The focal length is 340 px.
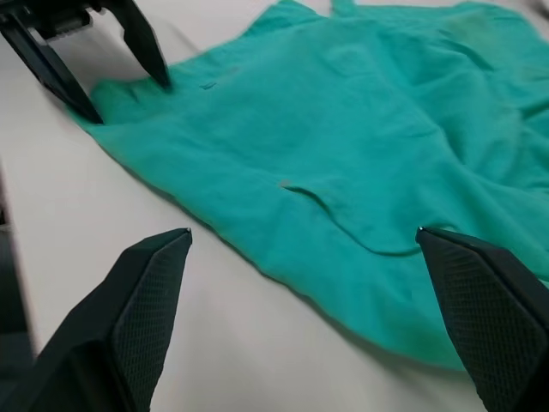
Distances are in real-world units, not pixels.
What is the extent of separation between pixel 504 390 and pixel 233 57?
26.3cm

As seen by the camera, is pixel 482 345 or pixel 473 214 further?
pixel 473 214

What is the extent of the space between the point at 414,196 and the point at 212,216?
4.46 inches

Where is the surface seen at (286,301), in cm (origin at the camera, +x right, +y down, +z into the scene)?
(0.7, 4.4, 15.4)

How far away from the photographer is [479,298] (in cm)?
7.2

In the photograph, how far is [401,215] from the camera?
0.606 ft

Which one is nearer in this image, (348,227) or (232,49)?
(348,227)

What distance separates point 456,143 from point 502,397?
0.201m

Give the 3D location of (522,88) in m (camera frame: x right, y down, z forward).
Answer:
(0.215, -0.100, 0.283)

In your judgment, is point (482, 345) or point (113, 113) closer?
point (482, 345)

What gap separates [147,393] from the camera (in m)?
0.069

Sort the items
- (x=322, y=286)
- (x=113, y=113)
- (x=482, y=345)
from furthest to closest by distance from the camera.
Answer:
(x=113, y=113)
(x=322, y=286)
(x=482, y=345)

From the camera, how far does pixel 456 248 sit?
80 millimetres

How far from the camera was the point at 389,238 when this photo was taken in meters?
0.175

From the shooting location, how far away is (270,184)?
186 mm

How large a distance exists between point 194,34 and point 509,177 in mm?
264

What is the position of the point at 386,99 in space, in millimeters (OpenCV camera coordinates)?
(85, -79, 248)

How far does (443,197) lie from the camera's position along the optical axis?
0.189 meters

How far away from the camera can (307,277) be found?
0.511ft

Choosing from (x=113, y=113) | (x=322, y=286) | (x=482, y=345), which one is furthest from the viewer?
(x=113, y=113)

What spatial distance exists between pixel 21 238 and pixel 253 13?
0.278 m

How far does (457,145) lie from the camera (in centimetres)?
22.8

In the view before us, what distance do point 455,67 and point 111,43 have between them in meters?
0.279
